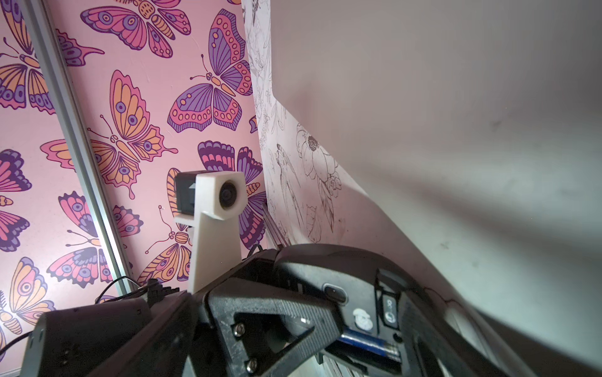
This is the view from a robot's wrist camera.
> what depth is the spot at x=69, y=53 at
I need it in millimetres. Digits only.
445
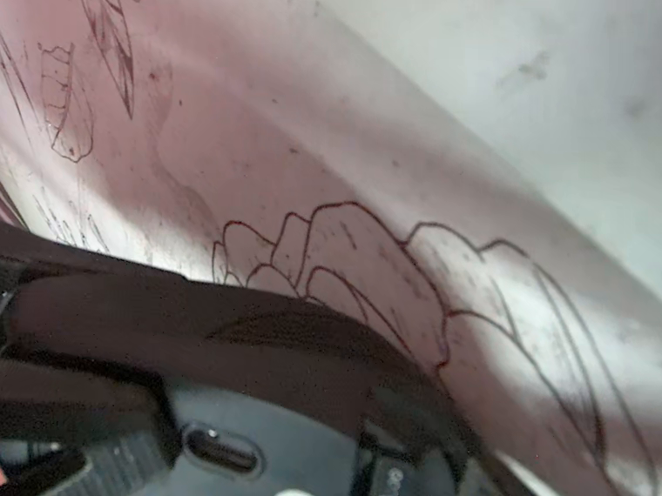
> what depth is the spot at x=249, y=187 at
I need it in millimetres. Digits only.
138
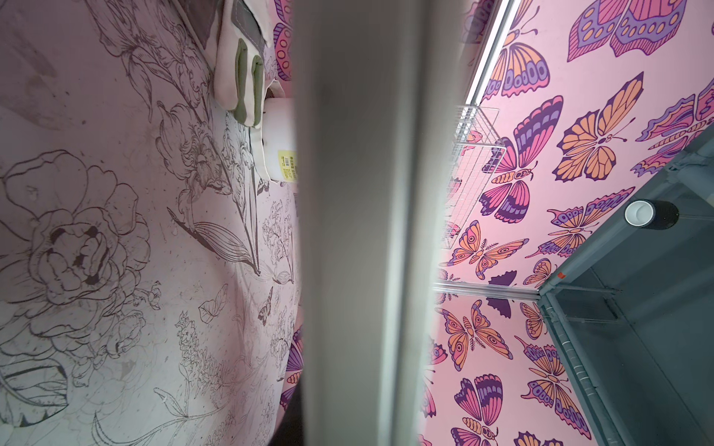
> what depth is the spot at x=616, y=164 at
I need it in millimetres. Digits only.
615
